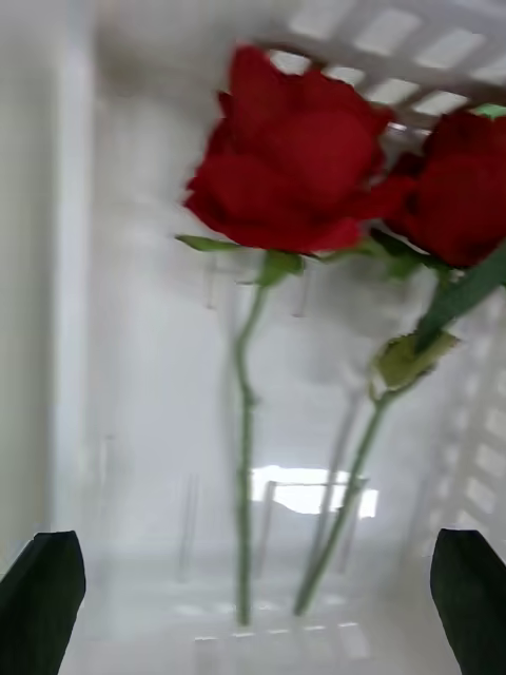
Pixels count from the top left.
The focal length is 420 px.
Input: So is the point at <52, 495> further from the camera than 100 millimetres, would you say?
Output: Yes
Input: what depth is the point at <39, 655> at
A rough figure will do.
Output: 81 millimetres
Input: If you stretched a string from the point at <316, 377> straight to the point at <171, 328>, how long would it be? A rough figure will do.
Output: 88 millimetres
Input: What's the range from the camera to the point at <28, 315>? A rough figure will do.
Output: 204 millimetres
